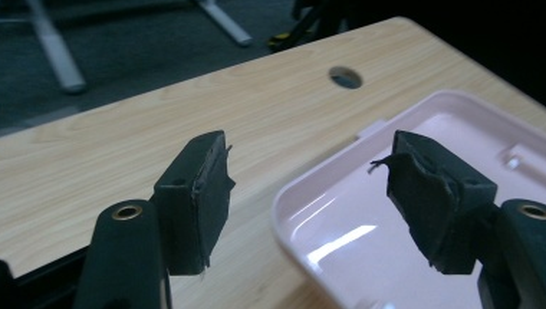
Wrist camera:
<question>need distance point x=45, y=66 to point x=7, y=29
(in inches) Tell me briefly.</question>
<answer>The vector from point x=45, y=66 to point x=7, y=29 has a length of 11.5in.</answer>
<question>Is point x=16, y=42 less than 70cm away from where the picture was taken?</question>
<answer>no</answer>
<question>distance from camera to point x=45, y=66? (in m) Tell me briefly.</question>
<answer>In this image, the depth of point x=45, y=66 is roughly 1.250m.</answer>
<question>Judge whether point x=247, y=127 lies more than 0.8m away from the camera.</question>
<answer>no</answer>
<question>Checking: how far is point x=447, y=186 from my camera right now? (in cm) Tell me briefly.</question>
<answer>Looking through the camera, point x=447, y=186 is about 7.4cm away.</answer>
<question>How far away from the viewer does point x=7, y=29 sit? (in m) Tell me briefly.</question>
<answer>Along the camera's viewing axis, point x=7, y=29 is 1.346m out.</answer>
